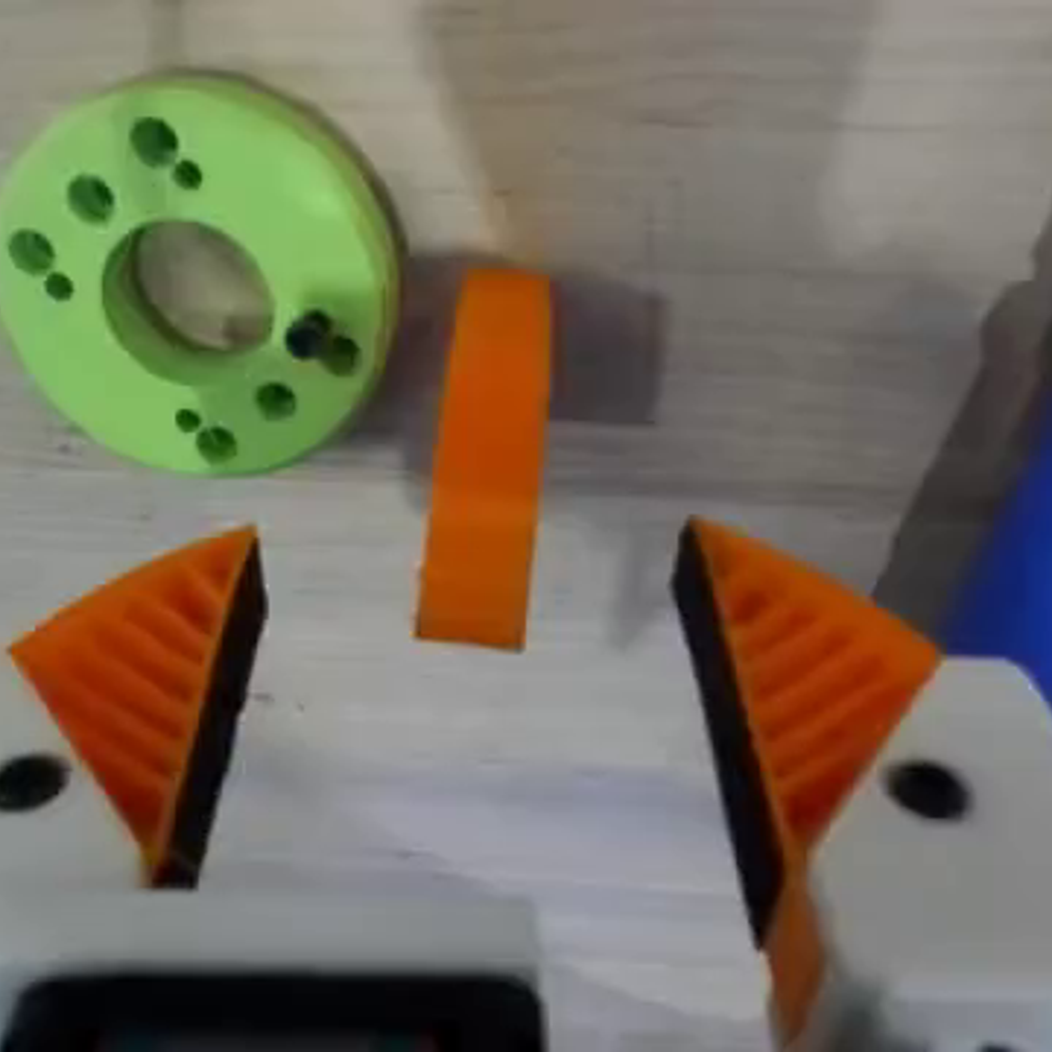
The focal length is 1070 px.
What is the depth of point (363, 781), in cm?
33.1
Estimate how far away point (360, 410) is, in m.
0.251
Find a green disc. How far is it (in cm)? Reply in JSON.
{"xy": [188, 147], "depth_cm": 21.6}
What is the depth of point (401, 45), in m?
0.221
